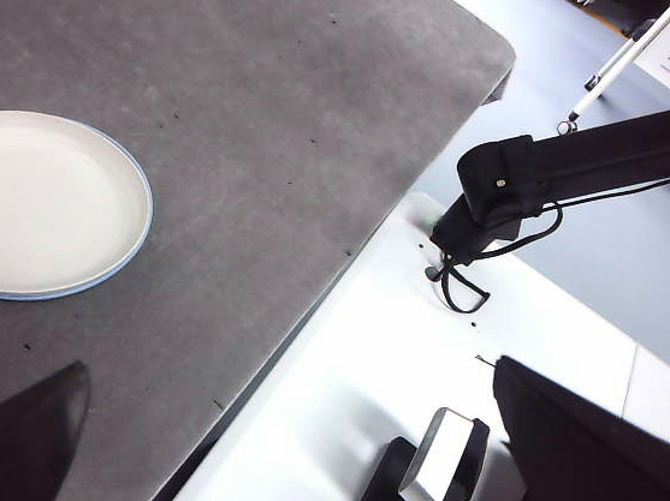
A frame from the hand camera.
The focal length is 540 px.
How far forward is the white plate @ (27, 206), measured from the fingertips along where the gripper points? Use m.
0.371 m.
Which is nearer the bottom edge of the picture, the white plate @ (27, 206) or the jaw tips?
The jaw tips.
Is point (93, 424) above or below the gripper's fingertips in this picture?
Below.
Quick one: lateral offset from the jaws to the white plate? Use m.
0.242 m left.
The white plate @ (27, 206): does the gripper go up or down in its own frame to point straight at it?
Down.
